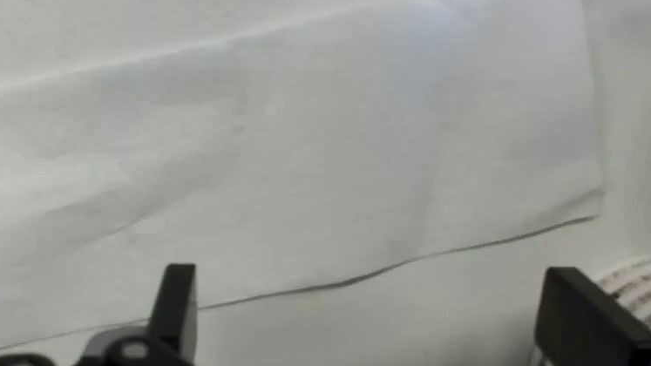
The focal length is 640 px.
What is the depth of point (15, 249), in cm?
20.5
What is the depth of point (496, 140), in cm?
20.6
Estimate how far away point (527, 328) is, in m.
0.219
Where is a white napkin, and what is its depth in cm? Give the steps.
Pixel: (296, 154)
Endpoints: (195, 45), (250, 297)
Size in pixels = √((250 - 195)² + (297 - 45)²) = 258 px
Real size ≈ 8.2 cm
Distance from the camera = focal length × real size / size in pixels = 640 × 8.2 / 258 = 20.3 cm
